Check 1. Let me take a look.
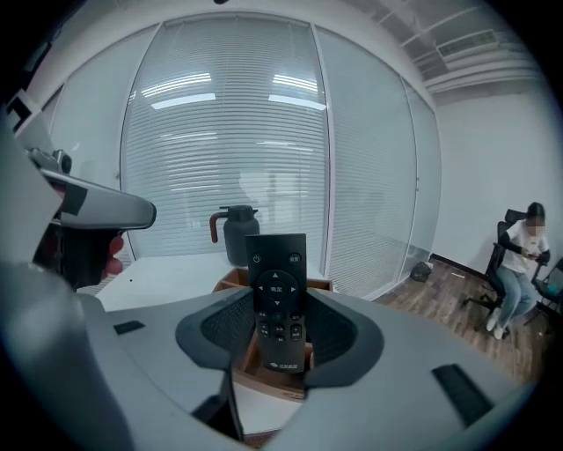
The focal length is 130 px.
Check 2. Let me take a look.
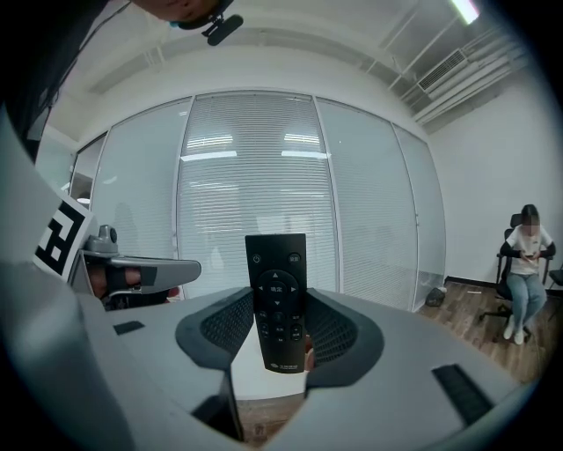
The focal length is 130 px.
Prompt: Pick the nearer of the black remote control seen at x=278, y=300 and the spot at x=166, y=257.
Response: The black remote control seen at x=278, y=300 is closer to the camera.

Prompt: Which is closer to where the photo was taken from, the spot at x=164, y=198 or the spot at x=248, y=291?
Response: The spot at x=248, y=291, it seems.

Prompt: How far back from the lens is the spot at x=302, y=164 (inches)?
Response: 34.3 in or so.

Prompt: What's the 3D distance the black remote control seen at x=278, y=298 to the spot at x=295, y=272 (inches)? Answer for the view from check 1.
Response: Straight line: 1.0 in.

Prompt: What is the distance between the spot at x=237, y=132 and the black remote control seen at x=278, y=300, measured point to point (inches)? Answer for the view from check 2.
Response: Straight line: 41.8 in.

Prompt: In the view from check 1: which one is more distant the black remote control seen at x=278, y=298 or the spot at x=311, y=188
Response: It would be the spot at x=311, y=188.

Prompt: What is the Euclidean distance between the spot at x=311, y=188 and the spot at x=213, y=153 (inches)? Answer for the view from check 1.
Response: That's roughly 18.8 in.

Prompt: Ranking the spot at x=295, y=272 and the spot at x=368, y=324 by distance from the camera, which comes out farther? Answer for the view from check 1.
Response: My answer is the spot at x=295, y=272.

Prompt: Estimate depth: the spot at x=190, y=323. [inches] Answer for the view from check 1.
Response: 1.9 in or so.

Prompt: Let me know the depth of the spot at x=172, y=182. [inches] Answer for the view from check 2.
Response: It's 28.2 in away.

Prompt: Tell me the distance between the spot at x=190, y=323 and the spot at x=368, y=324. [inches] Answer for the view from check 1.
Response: Roughly 3.4 in in a straight line.

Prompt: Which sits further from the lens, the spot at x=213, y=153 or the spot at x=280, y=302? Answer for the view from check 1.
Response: The spot at x=213, y=153 is further away.

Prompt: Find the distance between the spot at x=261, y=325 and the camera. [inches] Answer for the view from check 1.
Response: Maybe 4.0 in.

